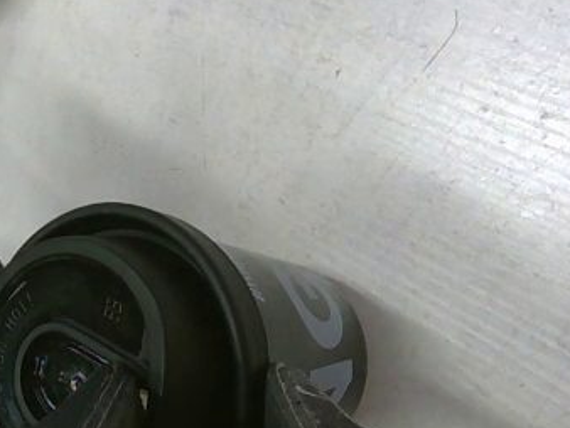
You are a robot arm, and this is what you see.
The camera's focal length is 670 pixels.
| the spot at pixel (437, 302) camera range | 0.214 m |
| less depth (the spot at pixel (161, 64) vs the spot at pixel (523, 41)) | the spot at pixel (523, 41) |
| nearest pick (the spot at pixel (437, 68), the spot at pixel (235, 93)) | the spot at pixel (437, 68) |
